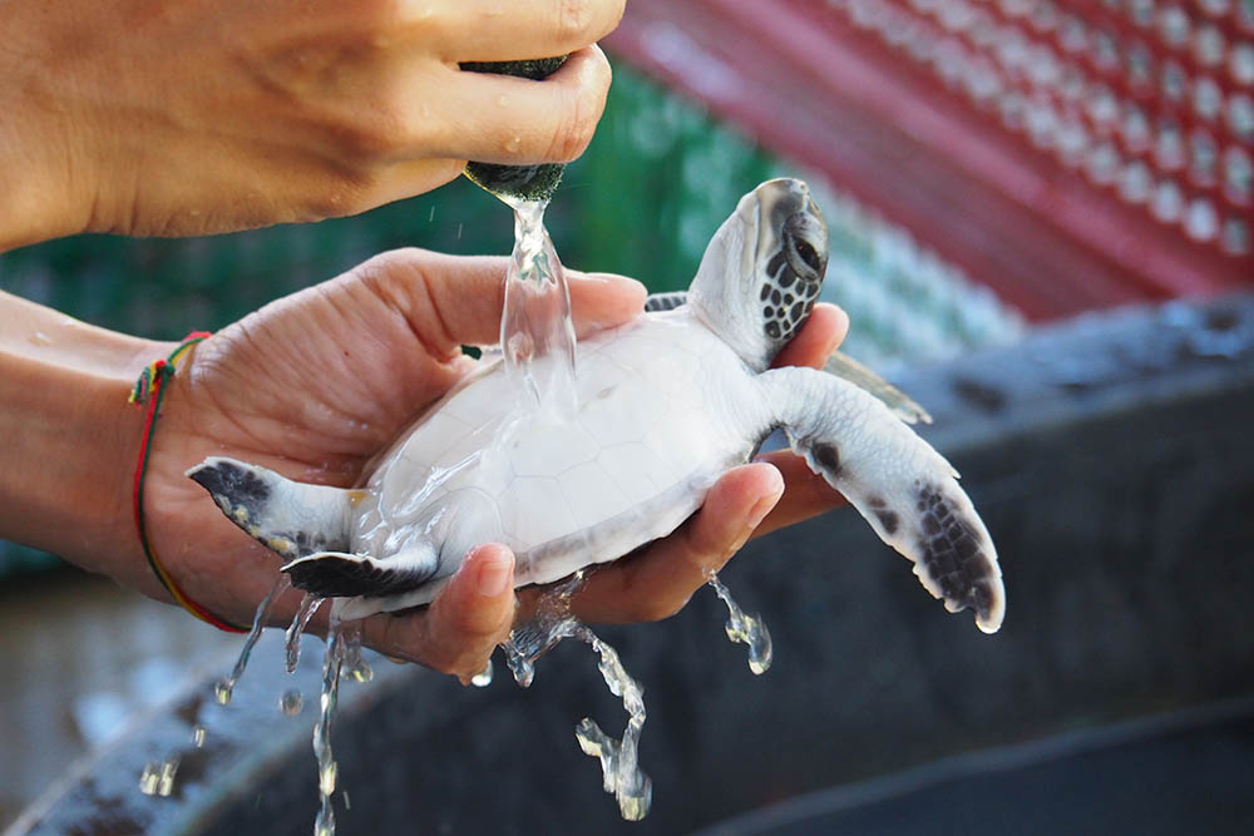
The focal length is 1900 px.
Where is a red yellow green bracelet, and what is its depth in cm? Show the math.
Location: (153, 401)
Endpoints: (153, 361), (178, 604)
Size in the image = sqrt((178 - 153)^2 + (604 - 361)^2) = 244 px
Actual size ≈ 5.8 cm
Distance from the camera = focal length * actual size / size in the image = 1900 * 5.8 / 244 = 45.2 cm
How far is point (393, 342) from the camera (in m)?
0.449
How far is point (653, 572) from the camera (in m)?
0.405
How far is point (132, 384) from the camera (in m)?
0.457
